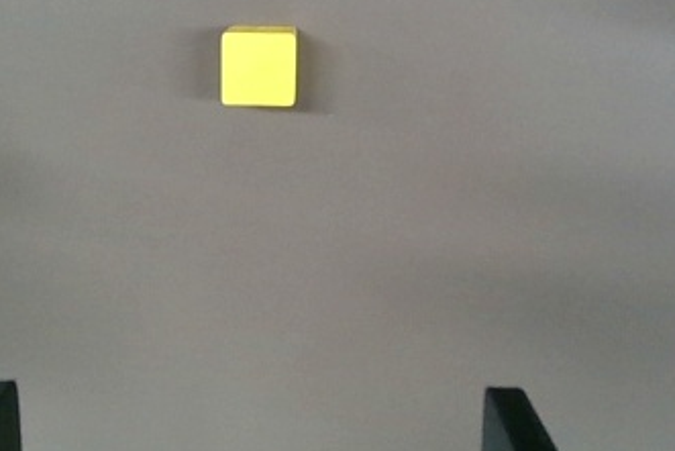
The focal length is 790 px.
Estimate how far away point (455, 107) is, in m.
0.584
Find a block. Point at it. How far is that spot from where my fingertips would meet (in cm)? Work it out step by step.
Where the fingertips would meet: pixel (259, 406), depth ≈ 16.4 cm
Block: pixel (260, 68), depth ≈ 52.9 cm
Forward = object depth − fingertip depth = 52.9 − 16.4 = 36.5 cm
Right of the fingertips ≈ -2.3 cm
Down from the fingertips ≈ -9.4 cm
Distance = √(forward² + right² + down²) = √(36.5² + (-2.3)² + (-9.4)²) = 37.8 cm
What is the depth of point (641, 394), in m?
0.628
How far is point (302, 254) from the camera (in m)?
0.612
